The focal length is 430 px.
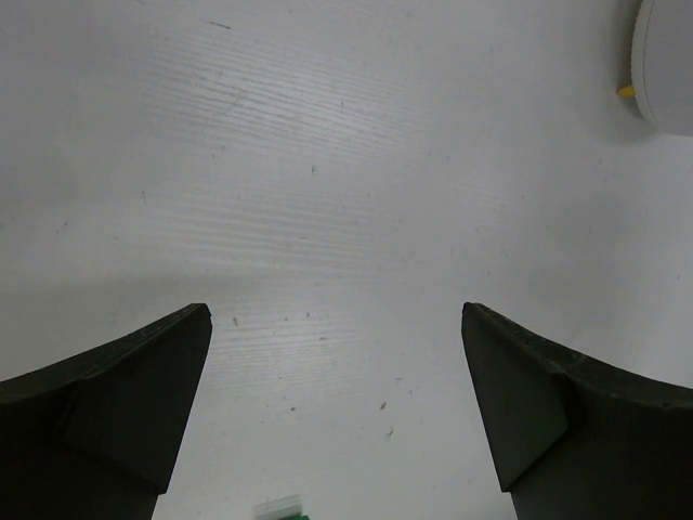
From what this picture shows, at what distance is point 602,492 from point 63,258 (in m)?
0.211

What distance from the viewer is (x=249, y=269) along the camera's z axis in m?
0.231

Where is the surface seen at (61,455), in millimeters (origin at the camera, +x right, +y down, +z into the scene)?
(-51, 34, 75)

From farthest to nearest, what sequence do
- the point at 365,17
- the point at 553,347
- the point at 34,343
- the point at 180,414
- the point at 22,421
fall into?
the point at 365,17 > the point at 34,343 > the point at 180,414 > the point at 553,347 > the point at 22,421

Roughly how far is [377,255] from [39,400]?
21.3 cm

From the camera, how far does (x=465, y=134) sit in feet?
0.917

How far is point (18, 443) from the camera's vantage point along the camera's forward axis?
2.58 inches

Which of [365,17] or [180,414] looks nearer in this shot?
[180,414]

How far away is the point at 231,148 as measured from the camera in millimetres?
211

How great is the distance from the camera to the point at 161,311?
0.214 meters

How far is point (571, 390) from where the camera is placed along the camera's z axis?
0.077 metres

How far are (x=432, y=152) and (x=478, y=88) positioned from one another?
2.12 inches

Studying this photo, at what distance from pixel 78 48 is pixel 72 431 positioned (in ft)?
0.542

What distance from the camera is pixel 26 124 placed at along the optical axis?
171 millimetres

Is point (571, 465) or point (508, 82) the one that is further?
point (508, 82)

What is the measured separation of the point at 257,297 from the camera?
237 mm

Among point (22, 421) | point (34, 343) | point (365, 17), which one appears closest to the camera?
point (22, 421)

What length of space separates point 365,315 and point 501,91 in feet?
0.582

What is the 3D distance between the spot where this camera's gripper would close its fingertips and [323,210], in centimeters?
10.6

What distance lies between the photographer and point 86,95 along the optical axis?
17.8cm

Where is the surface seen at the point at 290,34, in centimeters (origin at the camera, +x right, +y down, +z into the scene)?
(-3.0, -11.7, 21.2)

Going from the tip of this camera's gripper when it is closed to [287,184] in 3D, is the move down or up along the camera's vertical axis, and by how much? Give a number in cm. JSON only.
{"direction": "up", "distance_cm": 6.0}

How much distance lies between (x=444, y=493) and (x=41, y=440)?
362 millimetres

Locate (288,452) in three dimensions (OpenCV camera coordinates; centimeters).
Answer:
(-4.0, 12.1, 27.3)

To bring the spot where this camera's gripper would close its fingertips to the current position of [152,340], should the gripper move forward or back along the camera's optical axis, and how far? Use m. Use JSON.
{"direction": "back", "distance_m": 0.041}

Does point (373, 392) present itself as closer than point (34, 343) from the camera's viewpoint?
No

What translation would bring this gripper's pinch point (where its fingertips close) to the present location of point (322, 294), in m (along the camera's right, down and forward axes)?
(-0.011, 0.001, 0.107)
